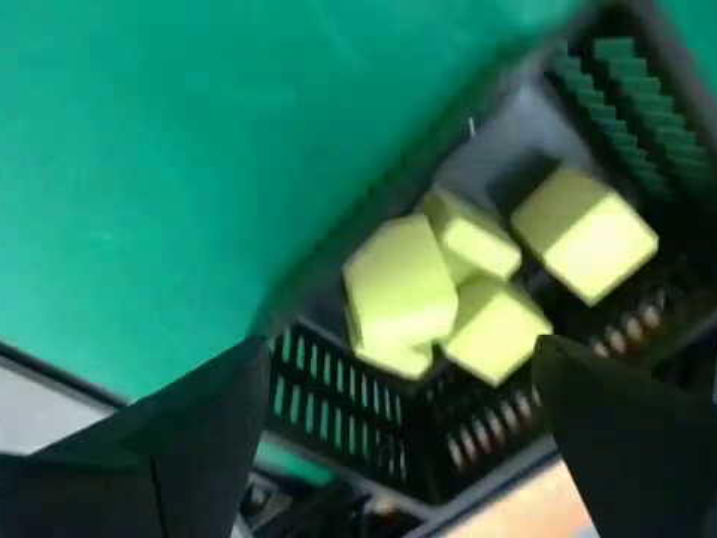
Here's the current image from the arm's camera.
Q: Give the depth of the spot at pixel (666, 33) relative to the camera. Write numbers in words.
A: Eleven centimetres.
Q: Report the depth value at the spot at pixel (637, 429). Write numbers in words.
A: Seven centimetres.
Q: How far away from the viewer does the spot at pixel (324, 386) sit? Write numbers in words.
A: Nineteen centimetres.
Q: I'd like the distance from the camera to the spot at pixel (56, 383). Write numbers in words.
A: Twenty-two centimetres.
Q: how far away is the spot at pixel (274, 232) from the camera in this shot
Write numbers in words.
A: Nineteen centimetres.
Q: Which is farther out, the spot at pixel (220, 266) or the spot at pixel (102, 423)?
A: The spot at pixel (220, 266).
